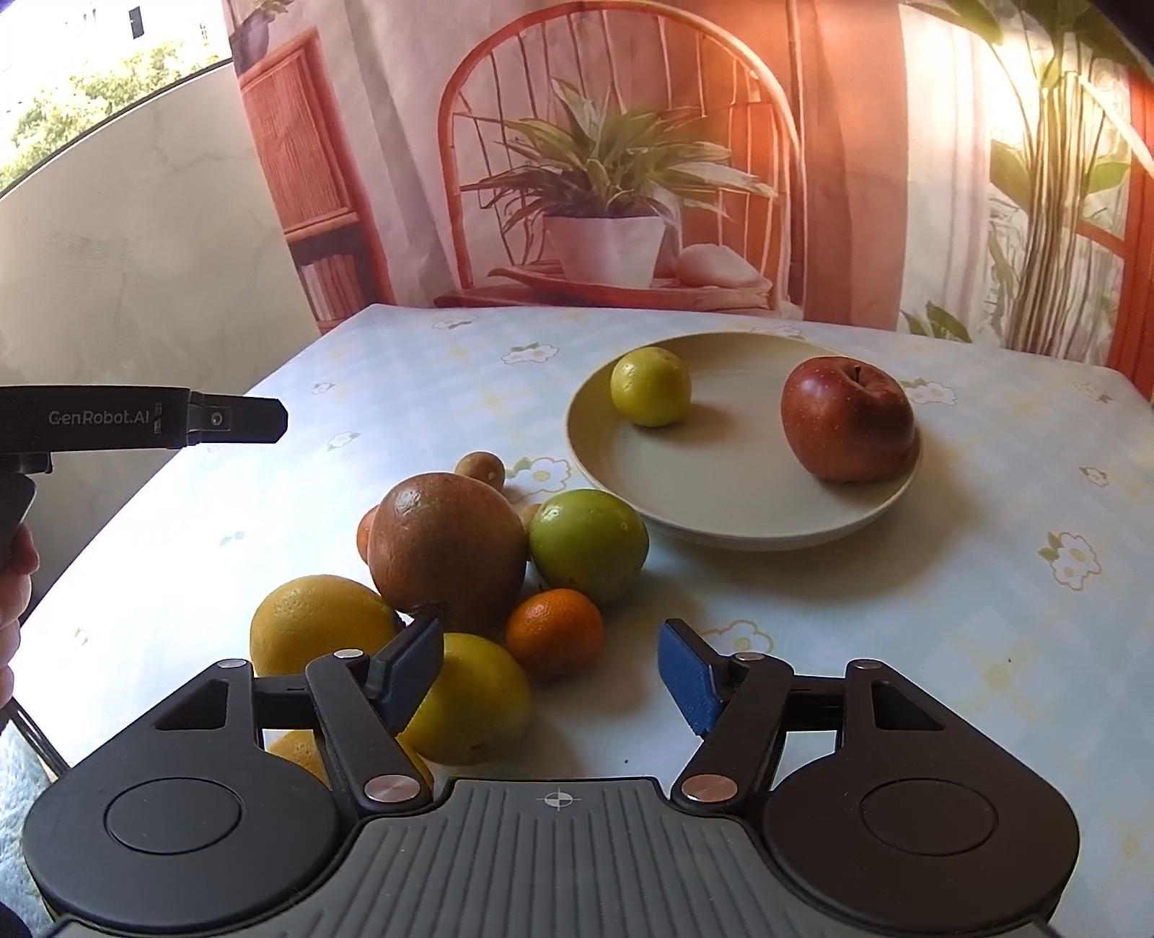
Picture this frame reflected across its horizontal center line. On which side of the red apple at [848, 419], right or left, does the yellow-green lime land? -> Left
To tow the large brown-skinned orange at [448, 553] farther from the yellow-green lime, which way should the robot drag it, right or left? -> Left
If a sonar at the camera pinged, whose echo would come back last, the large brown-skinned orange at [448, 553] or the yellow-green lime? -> The yellow-green lime
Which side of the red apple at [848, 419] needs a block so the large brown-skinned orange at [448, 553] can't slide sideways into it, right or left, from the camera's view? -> Left
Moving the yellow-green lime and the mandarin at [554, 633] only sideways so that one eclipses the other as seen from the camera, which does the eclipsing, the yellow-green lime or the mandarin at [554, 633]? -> The mandarin
